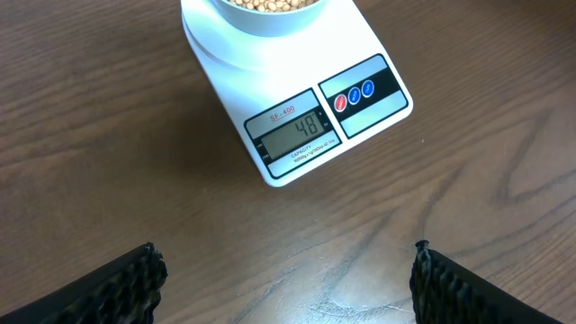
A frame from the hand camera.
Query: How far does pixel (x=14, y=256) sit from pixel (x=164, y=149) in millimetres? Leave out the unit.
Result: 142
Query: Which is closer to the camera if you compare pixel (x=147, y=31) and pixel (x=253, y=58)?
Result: pixel (x=253, y=58)
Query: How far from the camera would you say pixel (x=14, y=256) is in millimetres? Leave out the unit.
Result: 231
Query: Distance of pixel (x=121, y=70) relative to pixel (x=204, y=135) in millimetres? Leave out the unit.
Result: 100
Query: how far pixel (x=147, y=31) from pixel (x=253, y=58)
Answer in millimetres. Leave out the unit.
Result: 119
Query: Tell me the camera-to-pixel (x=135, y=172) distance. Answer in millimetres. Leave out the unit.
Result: 250
